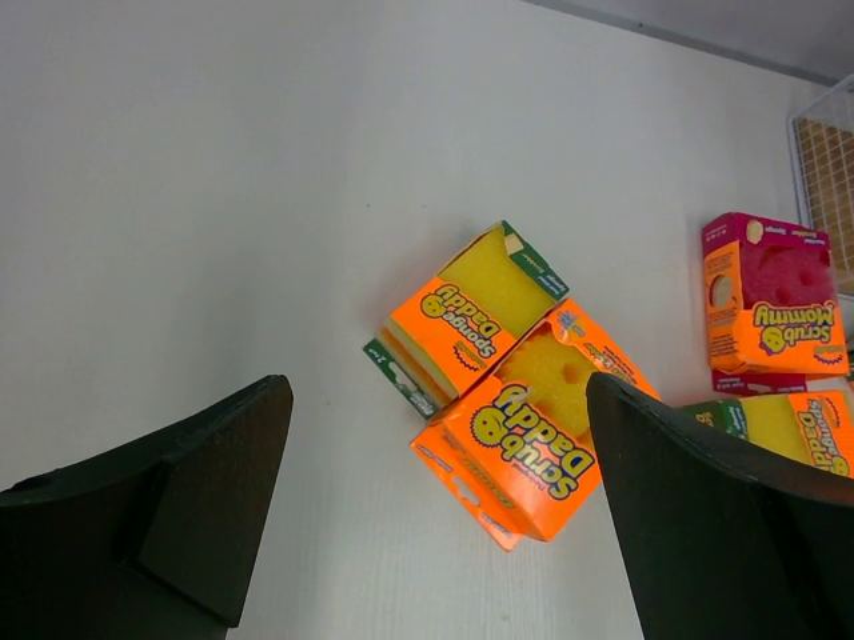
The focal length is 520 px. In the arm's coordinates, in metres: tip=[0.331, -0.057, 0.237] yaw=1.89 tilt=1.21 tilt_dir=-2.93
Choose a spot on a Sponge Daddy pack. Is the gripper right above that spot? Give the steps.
Sponge Daddy pack: at (511, 447)
Going straight down, the gripper lands at: (352, 450)
Gap right in the picture ≈ 0.097 m
Gap up in the picture ≈ 0.002 m
Picture right, in the arm's axes = (cos(yaw), sin(yaw)) = (cos(1.89), sin(1.89)) = (-0.314, 0.949)
Picture up, in the arm's axes = (-sin(yaw), cos(yaw)) = (-0.949, -0.314)
Move = gap right · picture right + gap up · picture up = 0.097 · (-0.314, 0.949) + 0.002 · (-0.949, -0.314) = (-0.032, 0.091) m
Goal = tip + move = (0.331, -0.057) + (-0.032, 0.091) = (0.299, 0.034) m
Length of the move = √((-0.032)² + 0.091²) = 0.096 m
Lined up (within 0.02 m)? 0.096 ≥ 0.02, so no
